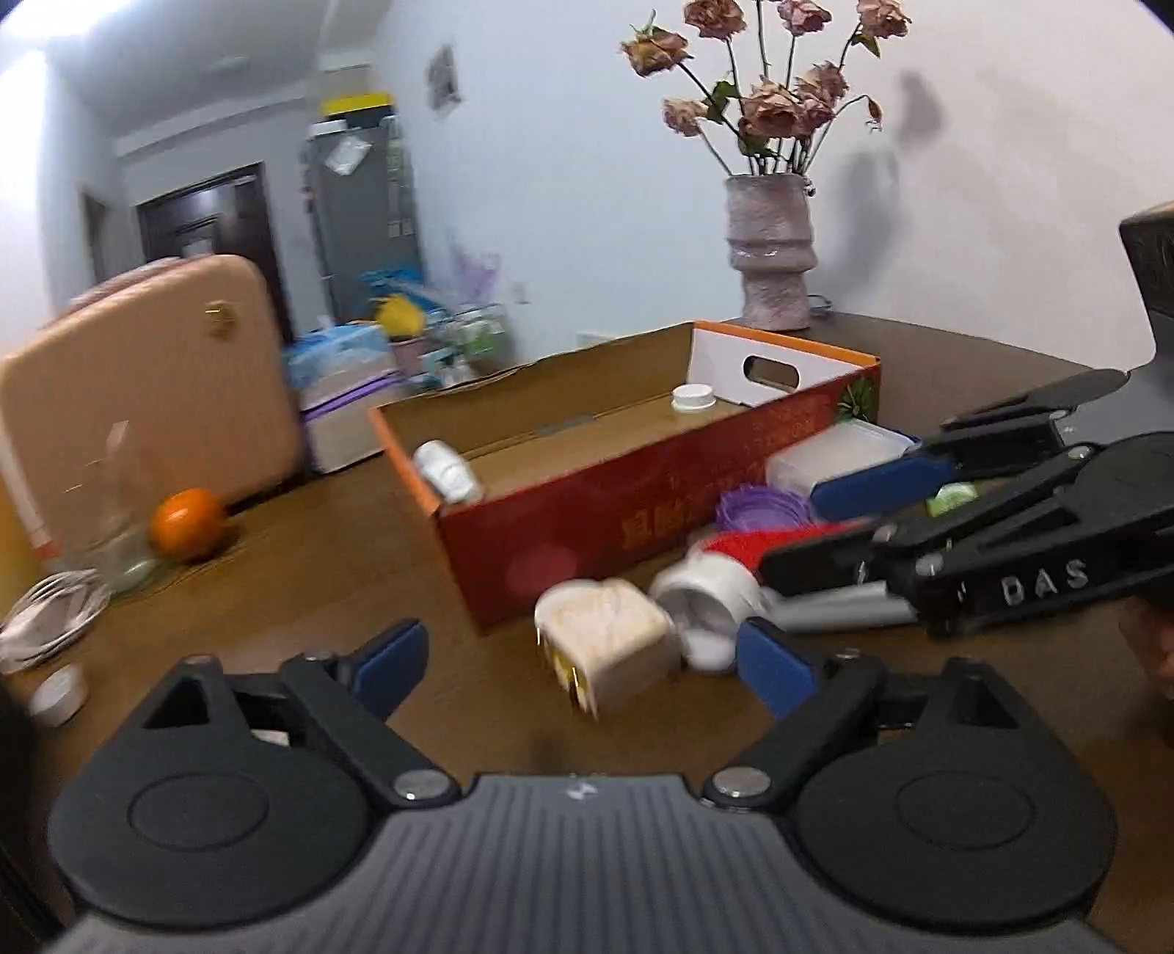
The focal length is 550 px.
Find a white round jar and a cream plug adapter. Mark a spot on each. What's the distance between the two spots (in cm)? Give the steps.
White round jar: pixel (705, 595), depth ≈ 21.1 cm
Cream plug adapter: pixel (606, 643), depth ≈ 20.5 cm
Difference across the image ≈ 4.3 cm
Depth difference = 21.1 - 20.5 = 0.6 cm
Distance = √(difference across the image² + depth difference²) = √(4.3² + 0.6²) = 4.3 cm
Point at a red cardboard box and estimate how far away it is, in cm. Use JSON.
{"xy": [588, 514], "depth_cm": 27.1}
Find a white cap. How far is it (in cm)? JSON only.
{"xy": [692, 399], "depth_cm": 49.2}
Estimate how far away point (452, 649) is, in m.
0.26
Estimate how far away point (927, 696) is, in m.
0.08
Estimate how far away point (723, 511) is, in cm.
29.7
